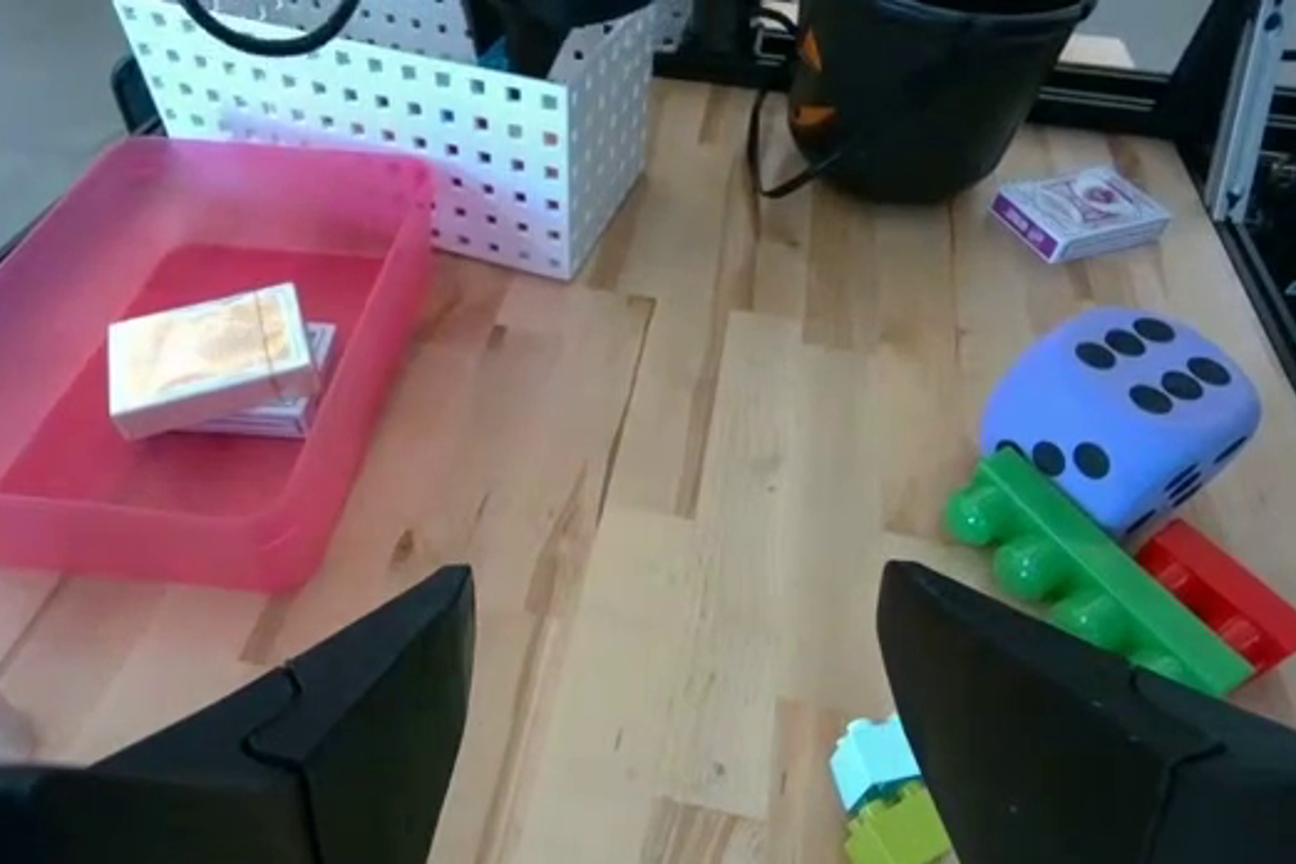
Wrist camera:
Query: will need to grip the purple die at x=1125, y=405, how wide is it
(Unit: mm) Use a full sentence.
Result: To fit around the purple die at x=1125, y=405, the fingers should spread 92 mm.
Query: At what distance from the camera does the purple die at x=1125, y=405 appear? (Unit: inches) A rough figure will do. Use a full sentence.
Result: In this image, the depth of the purple die at x=1125, y=405 is roughly 13 in.
